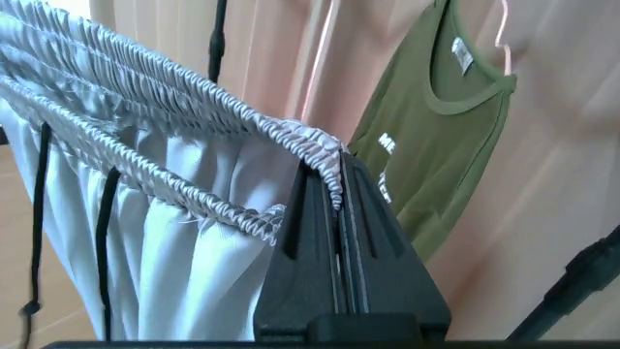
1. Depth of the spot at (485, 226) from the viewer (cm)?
Around 59.6 centimeters.
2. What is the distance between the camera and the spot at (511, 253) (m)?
Around 0.584 meters.
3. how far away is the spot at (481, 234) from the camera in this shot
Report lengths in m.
Around 0.606 meters.
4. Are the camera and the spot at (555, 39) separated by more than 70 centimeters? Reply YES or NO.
NO.
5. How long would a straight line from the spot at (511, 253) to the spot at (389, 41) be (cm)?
Around 45.8 centimeters.
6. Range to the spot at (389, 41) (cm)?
Around 59.5 centimeters.
